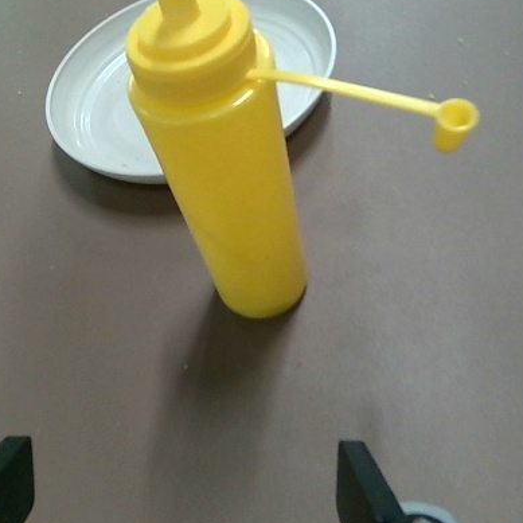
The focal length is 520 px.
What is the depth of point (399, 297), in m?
0.248
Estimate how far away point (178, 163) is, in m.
0.169
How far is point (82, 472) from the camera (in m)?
0.232
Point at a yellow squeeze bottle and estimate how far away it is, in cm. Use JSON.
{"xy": [207, 112], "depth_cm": 14.9}
